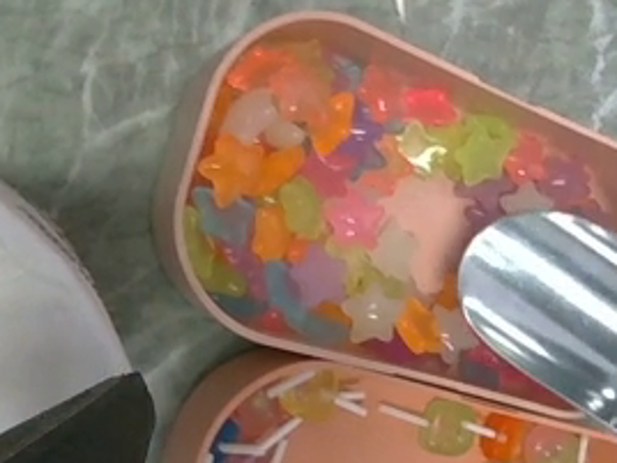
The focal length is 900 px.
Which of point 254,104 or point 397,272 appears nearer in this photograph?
point 254,104

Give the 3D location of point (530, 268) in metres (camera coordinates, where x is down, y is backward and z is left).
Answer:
(0.012, -0.300, -0.075)

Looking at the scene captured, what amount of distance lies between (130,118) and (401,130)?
0.090 meters

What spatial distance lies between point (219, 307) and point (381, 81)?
94mm

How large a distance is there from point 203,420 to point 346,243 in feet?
0.243

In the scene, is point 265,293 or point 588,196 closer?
point 265,293

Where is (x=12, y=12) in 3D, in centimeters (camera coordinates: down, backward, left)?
(-6.4, -28.2, 8.6)

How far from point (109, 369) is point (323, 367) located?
0.104m

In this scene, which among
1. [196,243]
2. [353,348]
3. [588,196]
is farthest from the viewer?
[588,196]

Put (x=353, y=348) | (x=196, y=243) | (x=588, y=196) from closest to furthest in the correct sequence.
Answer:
(x=196, y=243)
(x=353, y=348)
(x=588, y=196)

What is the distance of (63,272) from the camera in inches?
7.18

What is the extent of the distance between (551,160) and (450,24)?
6.4 centimetres

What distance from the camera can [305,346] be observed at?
0.274 m

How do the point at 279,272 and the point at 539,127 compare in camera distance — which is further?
the point at 539,127

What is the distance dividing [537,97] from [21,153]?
0.191 metres

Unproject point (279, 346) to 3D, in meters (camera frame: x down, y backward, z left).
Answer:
(0.035, -0.271, 0.008)

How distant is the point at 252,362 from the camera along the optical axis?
0.289 meters

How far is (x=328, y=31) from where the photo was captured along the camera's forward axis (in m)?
0.280

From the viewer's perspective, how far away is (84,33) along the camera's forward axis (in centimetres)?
29.0

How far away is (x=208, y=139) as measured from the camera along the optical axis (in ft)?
0.903

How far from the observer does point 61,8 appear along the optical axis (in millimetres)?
287

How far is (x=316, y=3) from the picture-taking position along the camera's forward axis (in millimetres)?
318

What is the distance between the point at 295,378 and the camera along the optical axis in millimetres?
286
